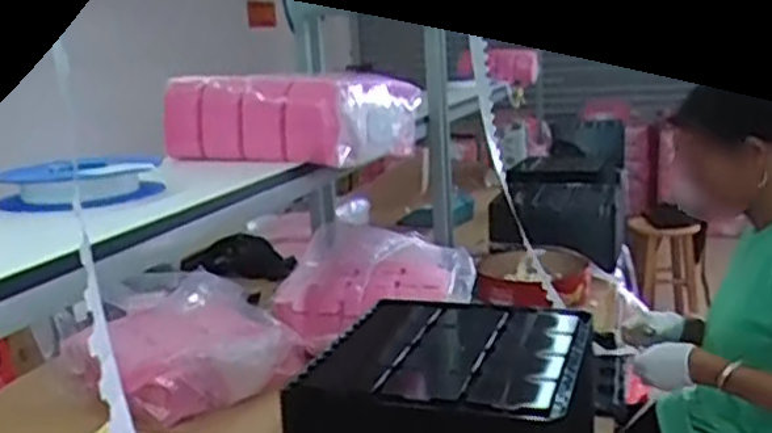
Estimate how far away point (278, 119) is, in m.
1.314
